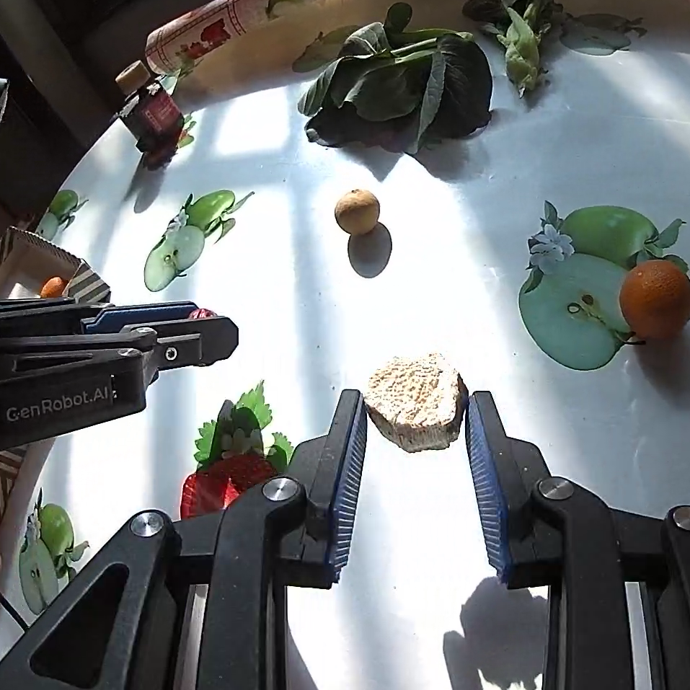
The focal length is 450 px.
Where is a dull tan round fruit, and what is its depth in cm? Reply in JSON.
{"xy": [357, 211], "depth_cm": 22.4}
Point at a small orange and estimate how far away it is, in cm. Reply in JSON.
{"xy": [657, 298], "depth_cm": 15.1}
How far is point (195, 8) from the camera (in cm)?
118.8
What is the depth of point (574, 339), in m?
0.177
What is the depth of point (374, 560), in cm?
14.9
